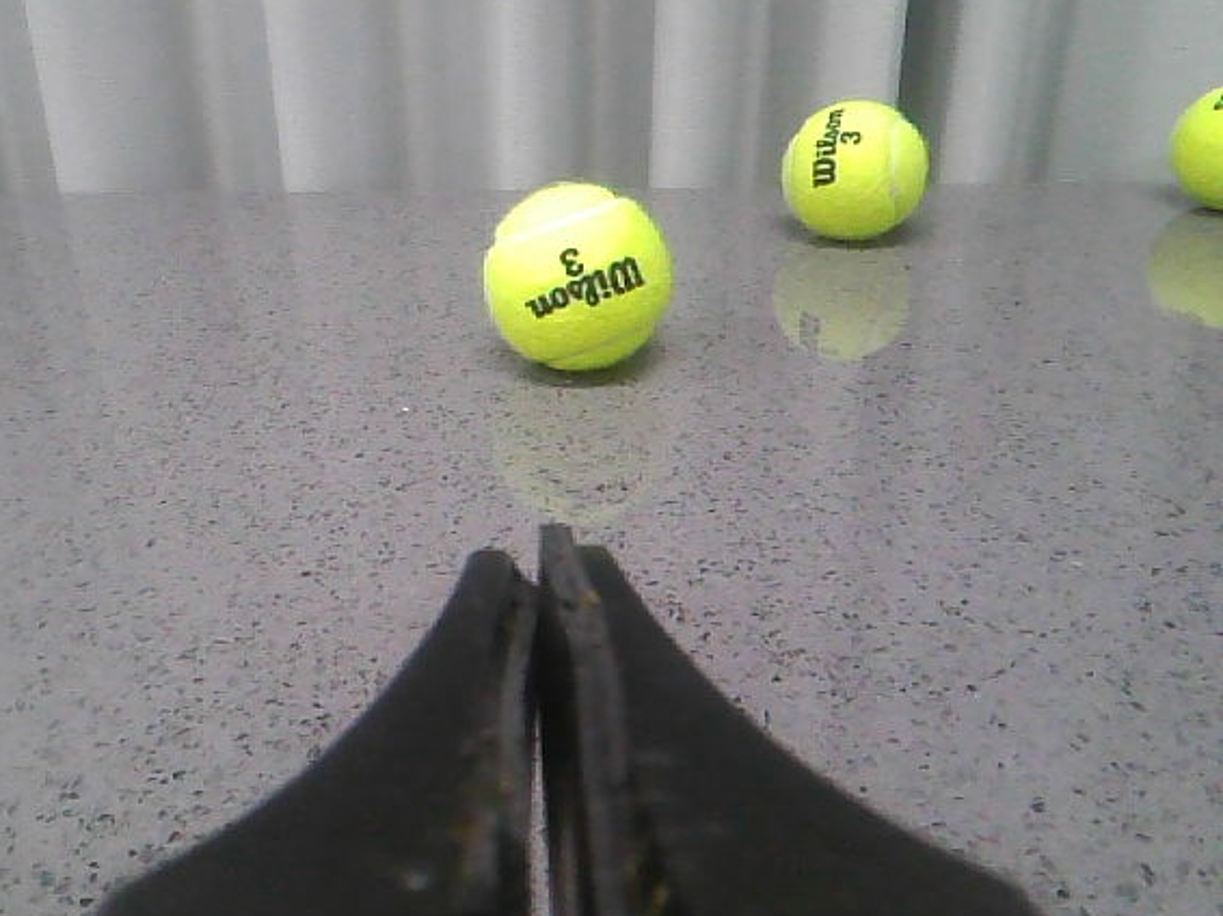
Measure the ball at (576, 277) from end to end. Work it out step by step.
True span ≈ 6.4 cm
Opposite edges: (536, 359), (618, 194)
Span in the image = √((618 − 536)² + (359 − 194)²) = 184 px
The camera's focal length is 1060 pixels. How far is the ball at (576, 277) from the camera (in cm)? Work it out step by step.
Depth = focal length × true span ÷ span in the image = 1060 × 6.4 ÷ 184 = 36.9 cm
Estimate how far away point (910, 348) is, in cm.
40.2
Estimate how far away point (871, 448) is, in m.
0.328
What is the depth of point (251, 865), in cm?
5.6
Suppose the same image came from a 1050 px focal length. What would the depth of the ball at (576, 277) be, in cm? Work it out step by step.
Depth = focal length × true span ÷ span in the image = 1050 × 6.4 ÷ 184 = 36.5 cm
